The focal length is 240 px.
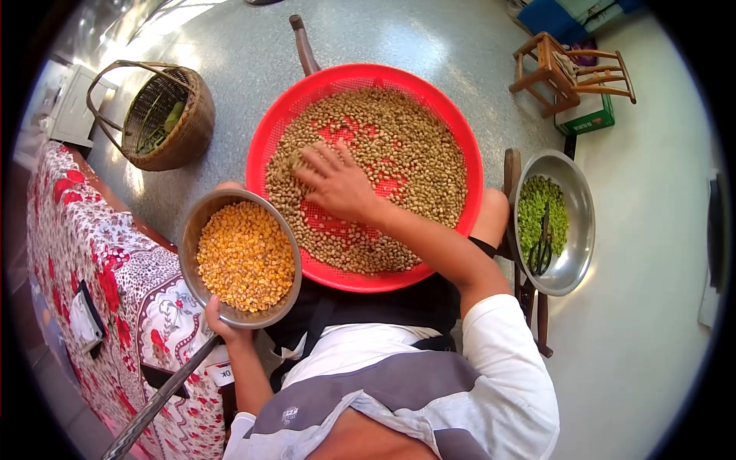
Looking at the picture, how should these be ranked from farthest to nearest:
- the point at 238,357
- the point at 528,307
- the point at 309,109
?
the point at 528,307, the point at 309,109, the point at 238,357

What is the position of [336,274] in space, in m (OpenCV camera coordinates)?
(-0.060, 0.085, 0.470)

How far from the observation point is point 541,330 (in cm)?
61.2

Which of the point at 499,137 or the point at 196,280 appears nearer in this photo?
the point at 196,280

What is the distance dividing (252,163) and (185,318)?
373 millimetres

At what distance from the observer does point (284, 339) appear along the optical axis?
432mm

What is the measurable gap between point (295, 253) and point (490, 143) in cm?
98.7

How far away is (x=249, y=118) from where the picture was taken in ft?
2.656

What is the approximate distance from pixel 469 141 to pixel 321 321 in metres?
0.484

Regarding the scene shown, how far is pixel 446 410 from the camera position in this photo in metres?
0.182

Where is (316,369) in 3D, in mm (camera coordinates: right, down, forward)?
(-75, 211, 312)

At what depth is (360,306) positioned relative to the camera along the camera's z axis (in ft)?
1.437

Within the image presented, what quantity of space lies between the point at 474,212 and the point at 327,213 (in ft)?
1.013

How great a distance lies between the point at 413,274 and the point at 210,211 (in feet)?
1.335

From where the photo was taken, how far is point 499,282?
0.301 meters

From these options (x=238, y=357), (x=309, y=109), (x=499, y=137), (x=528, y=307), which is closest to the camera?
(x=238, y=357)

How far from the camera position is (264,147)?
1.435 ft

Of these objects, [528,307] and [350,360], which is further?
[528,307]

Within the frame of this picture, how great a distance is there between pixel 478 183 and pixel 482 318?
0.307 m

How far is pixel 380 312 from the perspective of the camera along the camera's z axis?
1.446 feet

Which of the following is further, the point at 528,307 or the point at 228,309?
the point at 528,307

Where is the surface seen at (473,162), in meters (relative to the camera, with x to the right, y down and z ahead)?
(0.233, -0.151, 0.457)

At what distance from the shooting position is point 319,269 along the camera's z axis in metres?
0.459
